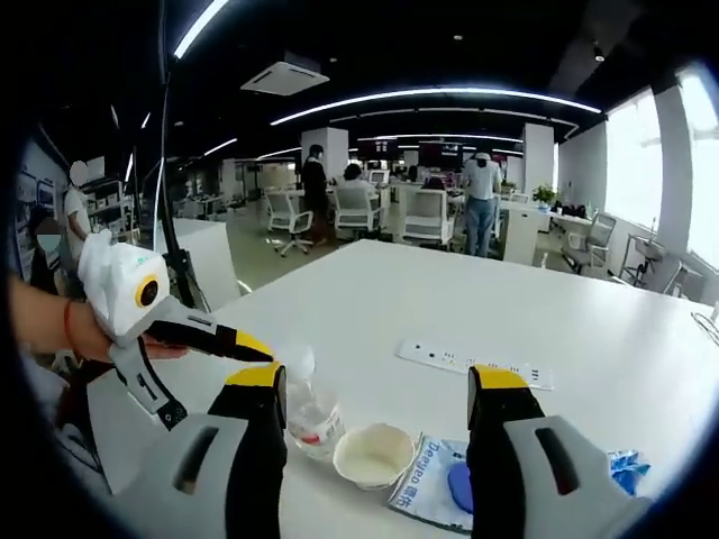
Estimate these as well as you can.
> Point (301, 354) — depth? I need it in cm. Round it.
Close to 16 centimeters.
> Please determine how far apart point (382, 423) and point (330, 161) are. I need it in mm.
The distance is about 5684 millimeters.
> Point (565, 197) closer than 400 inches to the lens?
yes
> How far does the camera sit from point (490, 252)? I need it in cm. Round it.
286 centimeters or so.
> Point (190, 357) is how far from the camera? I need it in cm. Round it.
Point (190, 357) sits about 34 centimeters away.
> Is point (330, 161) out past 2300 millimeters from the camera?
yes
